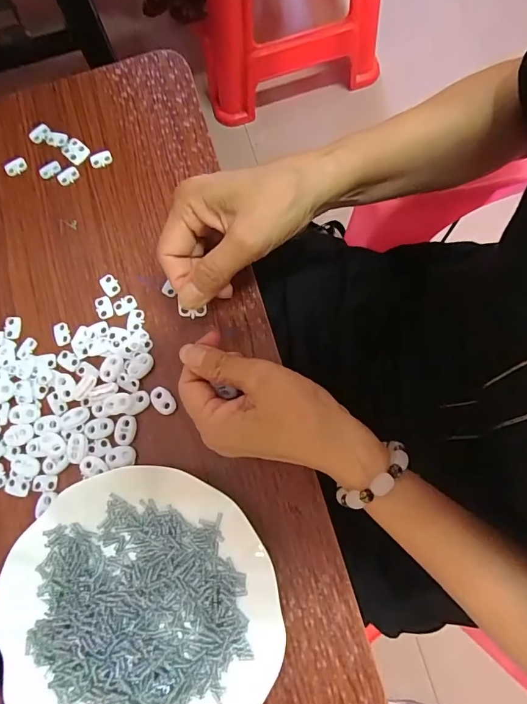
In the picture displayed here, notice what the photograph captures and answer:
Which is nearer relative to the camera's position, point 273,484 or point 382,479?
point 382,479

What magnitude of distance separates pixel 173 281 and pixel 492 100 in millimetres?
262

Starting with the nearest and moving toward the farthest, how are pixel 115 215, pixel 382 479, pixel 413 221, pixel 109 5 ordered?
pixel 382 479 → pixel 115 215 → pixel 413 221 → pixel 109 5

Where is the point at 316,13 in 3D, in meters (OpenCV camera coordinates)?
(0.157, -1.002, 1.276)

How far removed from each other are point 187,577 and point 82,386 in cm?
16.1

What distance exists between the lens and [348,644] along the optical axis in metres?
0.284

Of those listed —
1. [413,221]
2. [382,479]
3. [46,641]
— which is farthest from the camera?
[413,221]

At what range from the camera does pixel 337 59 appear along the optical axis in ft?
3.094

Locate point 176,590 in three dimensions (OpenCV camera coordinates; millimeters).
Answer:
(-61, 166, 287)

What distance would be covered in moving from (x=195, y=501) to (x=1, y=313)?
0.225m

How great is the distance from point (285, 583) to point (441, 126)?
34.6 cm

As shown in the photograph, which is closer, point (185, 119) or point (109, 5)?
point (185, 119)

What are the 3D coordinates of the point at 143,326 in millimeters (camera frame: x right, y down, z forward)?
(-98, -20, 341)

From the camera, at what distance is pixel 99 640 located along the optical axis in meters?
0.277

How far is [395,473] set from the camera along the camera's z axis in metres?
0.237

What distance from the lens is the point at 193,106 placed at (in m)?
0.387

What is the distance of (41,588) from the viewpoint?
286 millimetres

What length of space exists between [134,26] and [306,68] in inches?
17.37

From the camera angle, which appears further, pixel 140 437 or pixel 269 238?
pixel 140 437

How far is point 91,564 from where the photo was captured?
29.3 centimetres

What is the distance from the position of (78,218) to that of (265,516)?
0.295m

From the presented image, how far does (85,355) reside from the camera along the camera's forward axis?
1.106 feet

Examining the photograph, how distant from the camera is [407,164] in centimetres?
30.5
